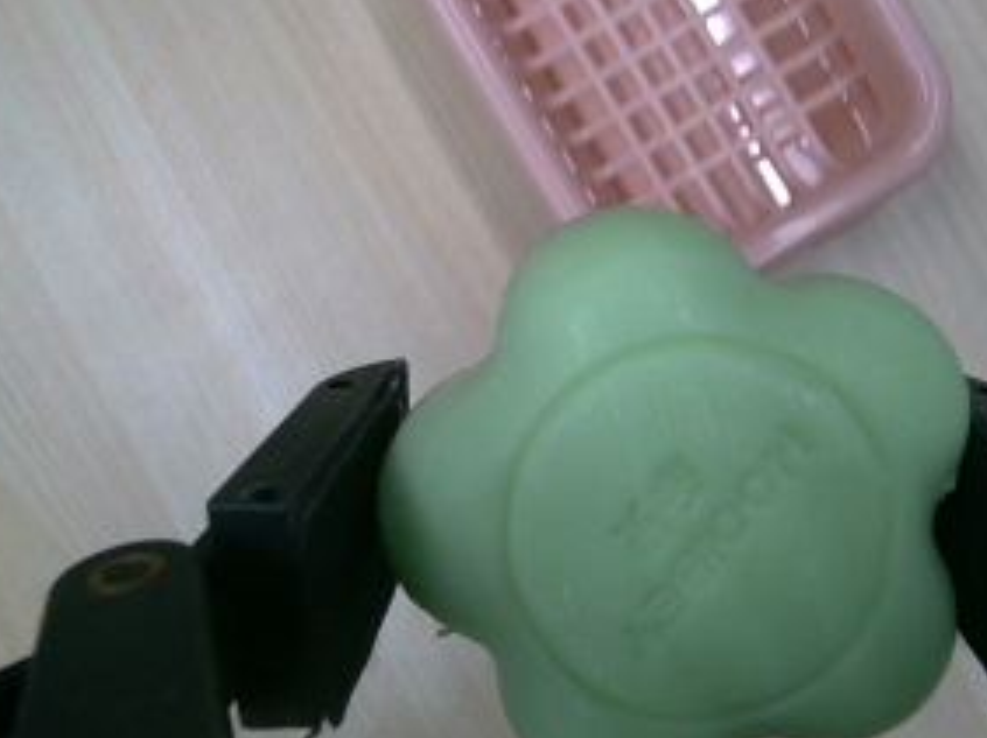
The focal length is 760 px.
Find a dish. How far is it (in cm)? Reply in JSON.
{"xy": [677, 64], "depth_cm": 17.2}
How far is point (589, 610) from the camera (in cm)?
7.1
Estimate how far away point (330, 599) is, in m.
0.071
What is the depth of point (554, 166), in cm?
15.2
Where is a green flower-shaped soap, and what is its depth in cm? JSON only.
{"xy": [677, 505], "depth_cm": 7.0}
